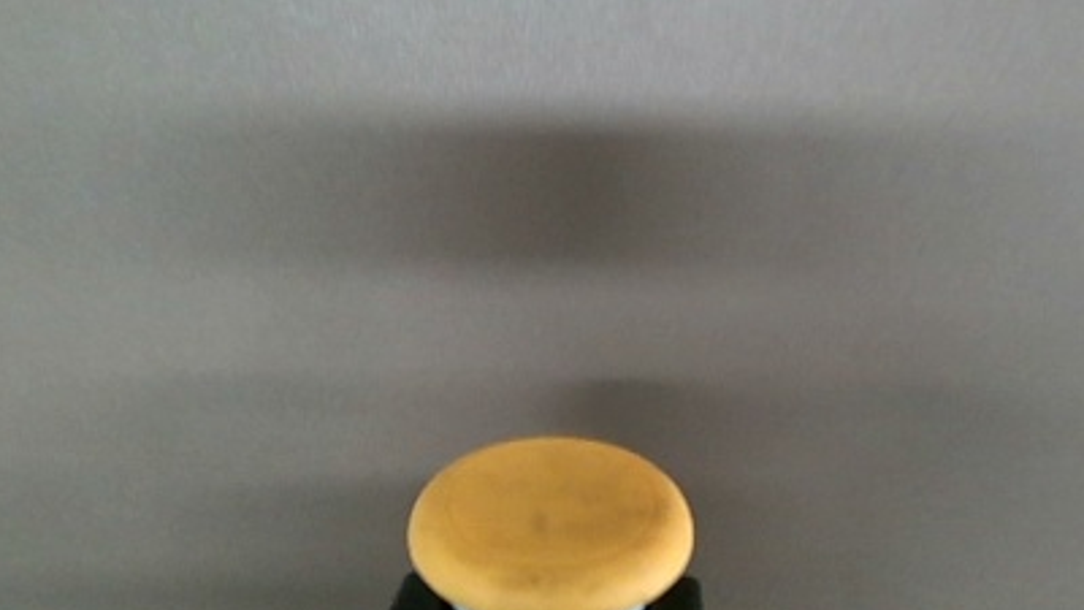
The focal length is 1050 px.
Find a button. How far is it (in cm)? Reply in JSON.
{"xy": [543, 535], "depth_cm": 13.9}
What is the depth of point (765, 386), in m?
0.222
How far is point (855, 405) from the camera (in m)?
0.224
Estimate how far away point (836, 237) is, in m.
0.217
